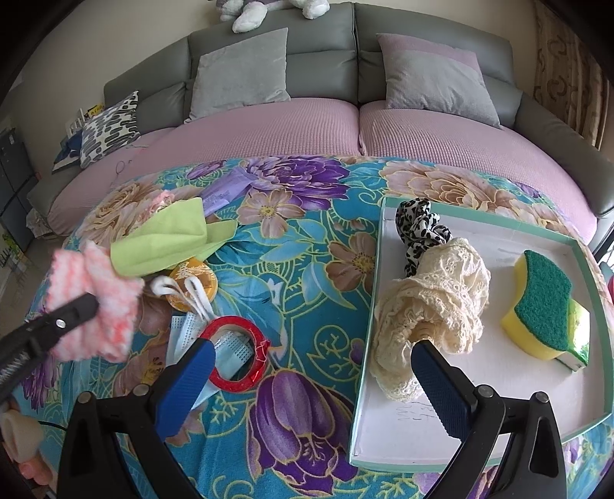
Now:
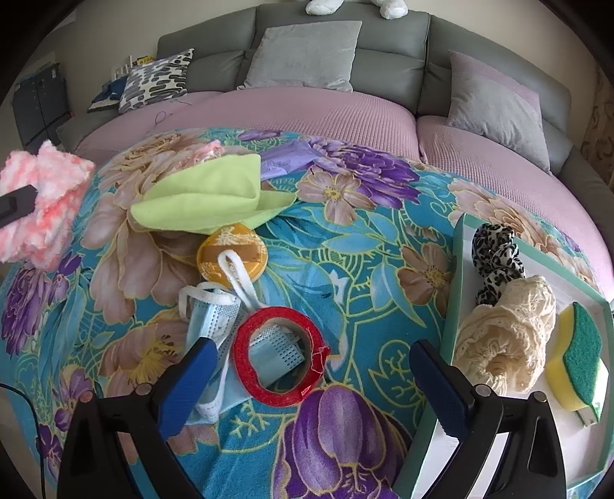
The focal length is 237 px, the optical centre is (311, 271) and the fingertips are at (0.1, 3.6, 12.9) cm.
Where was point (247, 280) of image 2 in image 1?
[206, 301]
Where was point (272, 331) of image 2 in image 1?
[228, 336]
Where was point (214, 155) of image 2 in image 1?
[165, 204]
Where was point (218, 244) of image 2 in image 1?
[179, 278]
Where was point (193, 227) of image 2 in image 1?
[160, 267]
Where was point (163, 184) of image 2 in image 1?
[131, 236]
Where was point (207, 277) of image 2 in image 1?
[175, 306]
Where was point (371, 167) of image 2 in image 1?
[303, 176]
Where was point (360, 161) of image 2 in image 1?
[292, 173]
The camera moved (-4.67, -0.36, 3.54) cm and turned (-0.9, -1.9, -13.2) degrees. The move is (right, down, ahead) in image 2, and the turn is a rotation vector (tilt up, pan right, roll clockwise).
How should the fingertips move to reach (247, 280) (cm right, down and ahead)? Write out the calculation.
Same point in image 1: (206, 301)
Lens distortion: too large to triangulate
Depth by eye ≈ 14.9 cm
Right of the camera = (x - centre x) * depth / focal length = (247 - 311) * 14.9 / 237 = -4.0 cm
Down from the camera = (y - centre y) * depth / focal length = (280 - 271) * 14.9 / 237 = 0.6 cm
Offset = (right, down, depth) - fingertips = (-4.0, 0.6, 14.9) - (0.1, 3.6, 12.9) = (-4.1, -3.0, 2.0) cm
Would the fingertips close on that exact spot? no
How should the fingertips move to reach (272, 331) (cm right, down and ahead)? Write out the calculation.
Same point in image 1: (228, 336)
Lens distortion: too large to triangulate
Depth by eye ≈ 14.1 cm
Right of the camera ≈ -2.4 cm
Down from the camera ≈ 3.7 cm
Offset = (right, down, depth) - fingertips = (-2.4, 3.7, 14.1) - (0.1, 3.6, 12.9) = (-2.5, 0.1, 1.2) cm
Would the fingertips close on that exact spot? maybe
